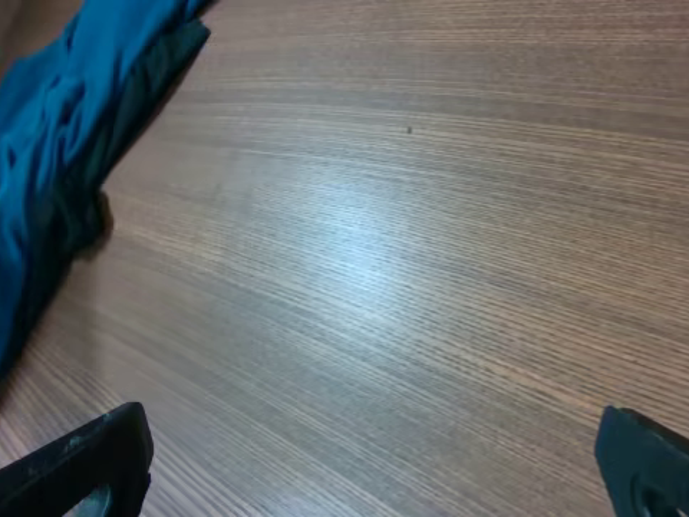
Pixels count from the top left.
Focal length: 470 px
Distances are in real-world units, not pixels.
Q: The spot at pixel x=299, y=69 to the spot at pixel x=231, y=368, how far? Answer in a sentence.
A: The real-world distance between the spot at pixel x=299, y=69 and the spot at pixel x=231, y=368 is approximately 24.4 cm.
Q: The spot at pixel x=583, y=35 to the spot at pixel x=518, y=392, how far? Answer in a sentence.
A: The real-world distance between the spot at pixel x=583, y=35 and the spot at pixel x=518, y=392 is approximately 21.4 cm.
Q: The spot at pixel x=181, y=303 to the spot at pixel x=570, y=313, how far? Answer in a sentence.
A: The real-world distance between the spot at pixel x=181, y=303 and the spot at pixel x=570, y=313 is approximately 28.8 cm.
Q: what is distance of the spot at pixel x=583, y=35 to the camera
Answer in a sentence.
A: The spot at pixel x=583, y=35 is at a depth of 26.7 cm.
Q: depth of the spot at pixel x=181, y=303
Answer in a sentence.
A: The depth of the spot at pixel x=181, y=303 is 38.1 cm.
Q: Range to the spot at pixel x=231, y=368? Answer in a sentence.
A: The spot at pixel x=231, y=368 sits 33.5 cm from the camera.
Q: Compute the depth of the spot at pixel x=570, y=313 in camera coordinates. Answer in a sentence.
A: The spot at pixel x=570, y=313 is at a depth of 22.9 cm.
